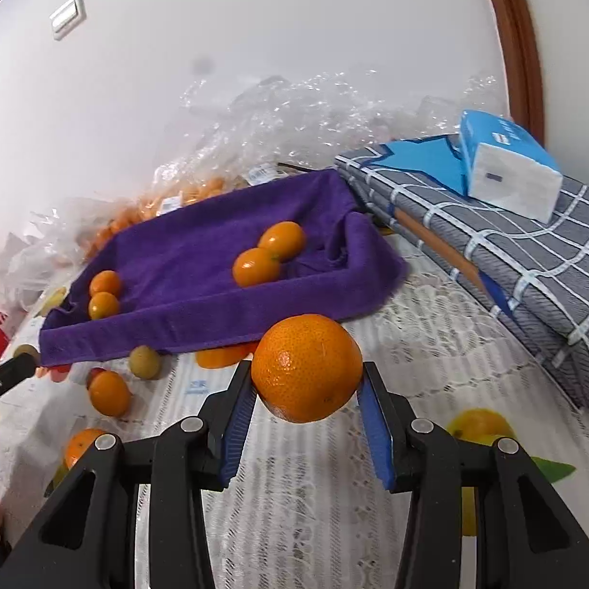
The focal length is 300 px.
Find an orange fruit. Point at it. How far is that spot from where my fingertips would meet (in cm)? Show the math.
Where the fingertips would meet: pixel (309, 375), depth ≈ 12.9 cm
Orange fruit: pixel (307, 362), depth ≈ 9.6 cm
Ahead = object depth − fingertip depth = 9.6 − 12.9 = -3.3 cm
Right of the fingertips ≈ -0.1 cm
Down from the fingertips ≈ -1.4 cm
Straight-line distance = √(ahead² + right² + down²) = √((-3.3)² + (-0.1)² + (-1.4)²) = 3.6 cm
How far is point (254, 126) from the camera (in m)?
0.406
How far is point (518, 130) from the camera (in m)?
0.221
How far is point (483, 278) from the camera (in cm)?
15.7
